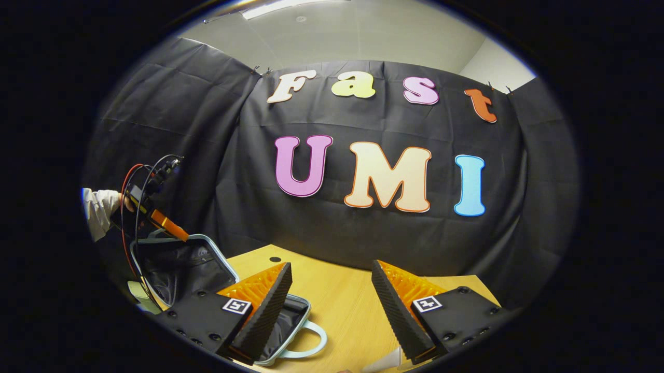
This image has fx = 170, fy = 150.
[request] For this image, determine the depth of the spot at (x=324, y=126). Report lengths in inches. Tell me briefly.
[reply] Around 29.3 inches.
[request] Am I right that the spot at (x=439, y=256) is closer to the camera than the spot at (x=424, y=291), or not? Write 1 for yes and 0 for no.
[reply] 0
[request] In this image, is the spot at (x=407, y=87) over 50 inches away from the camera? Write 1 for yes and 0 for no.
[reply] 0
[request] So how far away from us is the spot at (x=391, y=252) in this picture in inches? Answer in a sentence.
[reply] The camera is 25.9 inches from the spot at (x=391, y=252).
